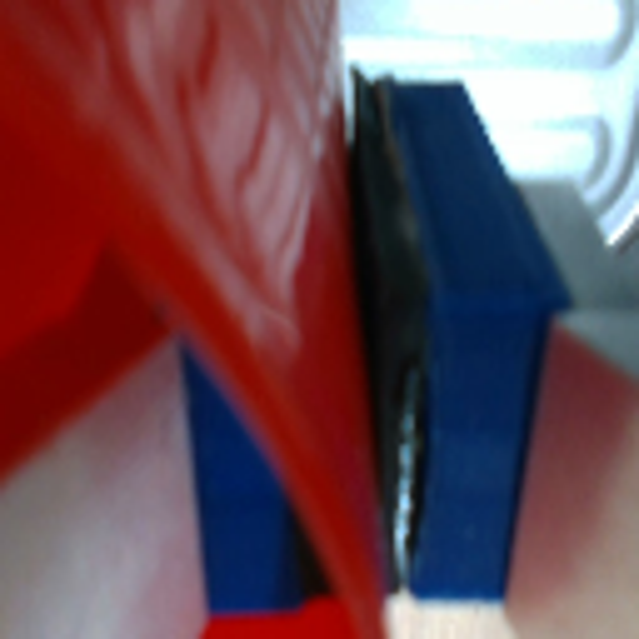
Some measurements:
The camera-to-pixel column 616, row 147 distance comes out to 247 millimeters.
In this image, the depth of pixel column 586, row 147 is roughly 245 millimeters.
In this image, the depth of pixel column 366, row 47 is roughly 223 millimeters.
